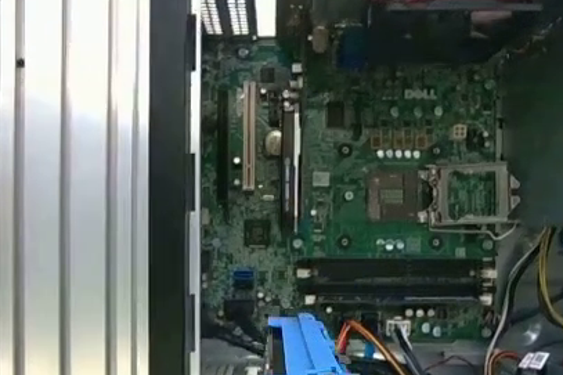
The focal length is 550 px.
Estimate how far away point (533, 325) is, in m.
0.46
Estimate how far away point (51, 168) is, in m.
0.47
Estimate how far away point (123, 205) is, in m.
0.47
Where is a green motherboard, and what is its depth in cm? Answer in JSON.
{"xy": [400, 176], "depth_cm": 44.8}
